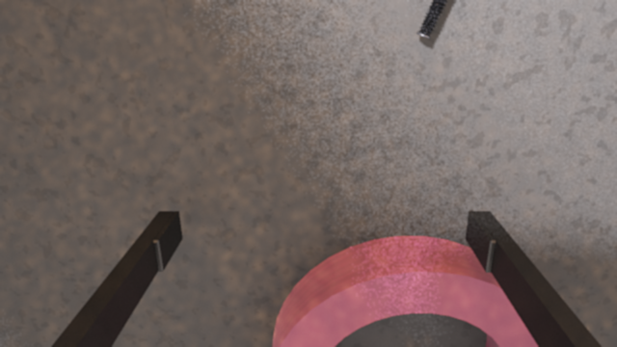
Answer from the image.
Taking depth into account, the spot at pixel (183, 335) and the spot at pixel (66, 197) are 3.0 inches apart.
Measured from the camera, the spot at pixel (550, 228) is 6.6 inches away.
Measured from the camera, the spot at pixel (496, 183) is 6.4 inches away.
The segment joining the spot at pixel (206, 260) and the spot at pixel (286, 201) has a length of 1.6 inches.
